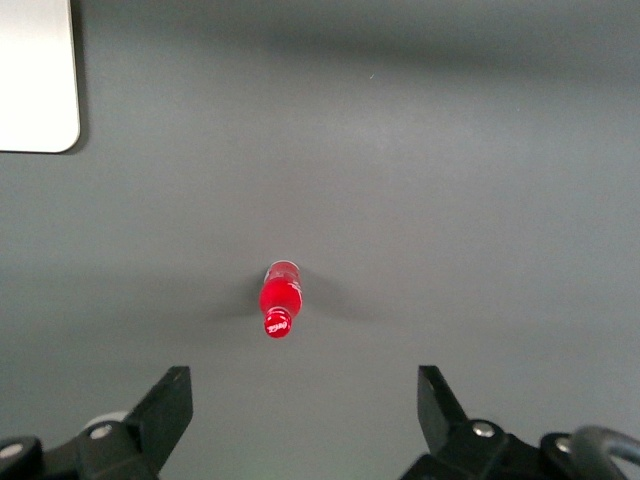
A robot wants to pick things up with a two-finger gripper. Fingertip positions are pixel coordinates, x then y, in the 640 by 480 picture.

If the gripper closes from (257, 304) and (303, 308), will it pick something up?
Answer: Yes

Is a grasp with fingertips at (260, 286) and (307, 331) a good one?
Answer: Yes

